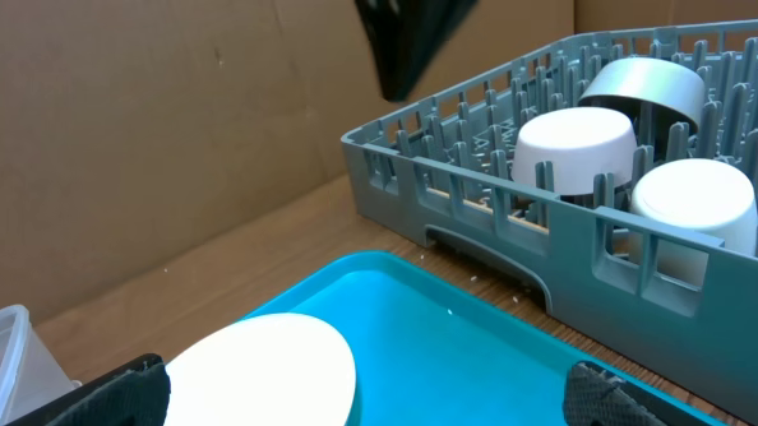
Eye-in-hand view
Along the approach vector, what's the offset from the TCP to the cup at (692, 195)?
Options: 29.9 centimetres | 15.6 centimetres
15.6 centimetres
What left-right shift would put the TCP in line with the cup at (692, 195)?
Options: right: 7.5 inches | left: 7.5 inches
right: 7.5 inches
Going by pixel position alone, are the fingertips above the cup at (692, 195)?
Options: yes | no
no
